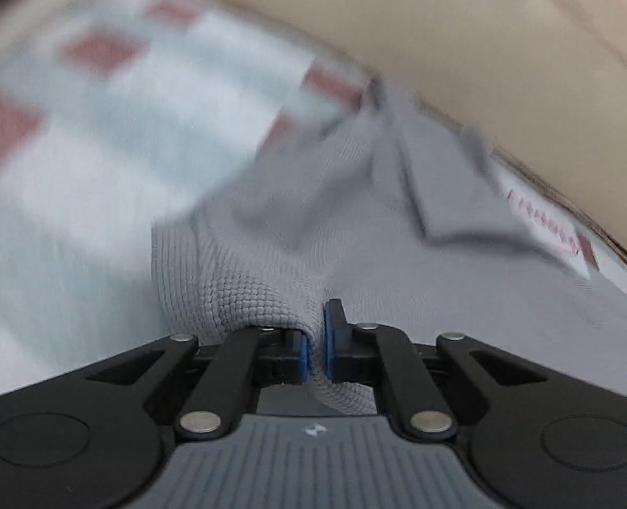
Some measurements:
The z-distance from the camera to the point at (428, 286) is 9.5 inches.
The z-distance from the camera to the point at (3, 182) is 6.7 inches.
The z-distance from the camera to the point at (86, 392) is 2.5 inches.
